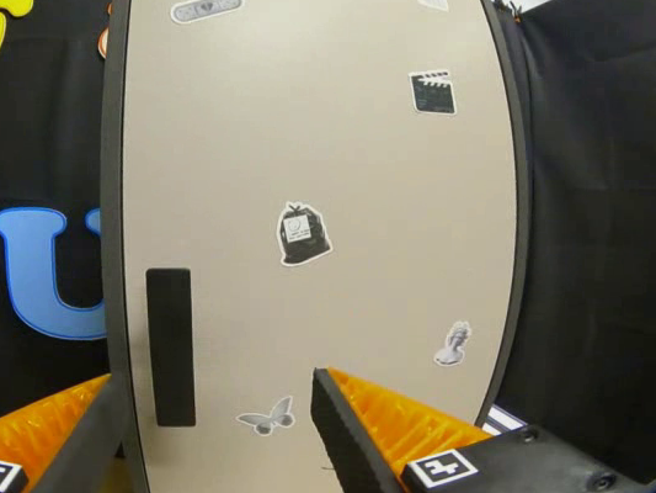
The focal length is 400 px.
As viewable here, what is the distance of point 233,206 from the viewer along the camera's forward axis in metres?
0.272

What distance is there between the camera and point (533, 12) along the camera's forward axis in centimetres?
95.9

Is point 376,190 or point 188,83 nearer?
point 188,83

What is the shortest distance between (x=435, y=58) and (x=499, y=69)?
76mm

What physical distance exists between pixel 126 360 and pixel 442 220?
0.277 metres

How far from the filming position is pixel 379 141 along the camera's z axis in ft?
0.992

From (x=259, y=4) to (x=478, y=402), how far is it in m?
0.470

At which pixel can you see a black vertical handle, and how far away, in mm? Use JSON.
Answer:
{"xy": [170, 346], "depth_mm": 267}

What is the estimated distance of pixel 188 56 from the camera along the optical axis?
0.249 metres

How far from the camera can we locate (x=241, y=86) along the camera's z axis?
0.866ft

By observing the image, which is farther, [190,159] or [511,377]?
[511,377]

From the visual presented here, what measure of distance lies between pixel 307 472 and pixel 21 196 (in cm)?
72.3

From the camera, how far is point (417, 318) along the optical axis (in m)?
0.334

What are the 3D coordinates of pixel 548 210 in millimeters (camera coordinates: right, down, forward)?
(652, -96, 1049)

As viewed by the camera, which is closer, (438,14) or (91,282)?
(438,14)

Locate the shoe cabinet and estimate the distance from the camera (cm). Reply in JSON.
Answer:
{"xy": [321, 239], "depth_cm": 29.6}

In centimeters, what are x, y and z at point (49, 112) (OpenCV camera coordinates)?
(-52.7, -29.5, 60.3)

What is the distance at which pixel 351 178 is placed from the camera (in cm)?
29.8

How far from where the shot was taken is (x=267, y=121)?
273 mm
